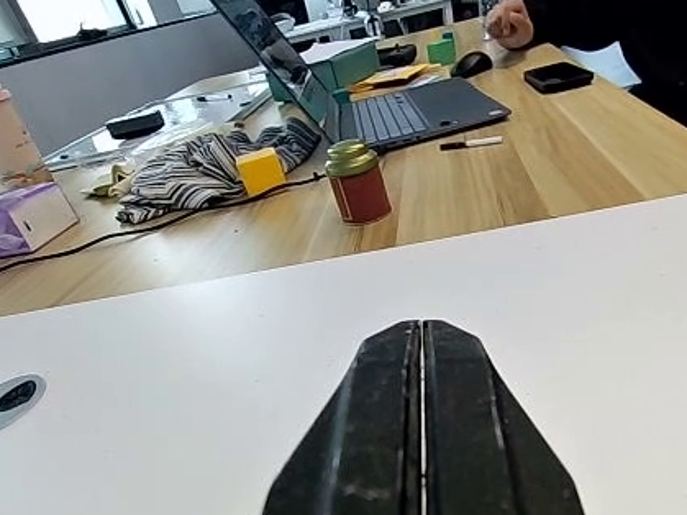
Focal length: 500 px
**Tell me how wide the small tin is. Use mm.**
roughly 48 mm

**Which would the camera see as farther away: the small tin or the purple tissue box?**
the purple tissue box

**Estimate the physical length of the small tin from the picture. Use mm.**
roughly 81 mm

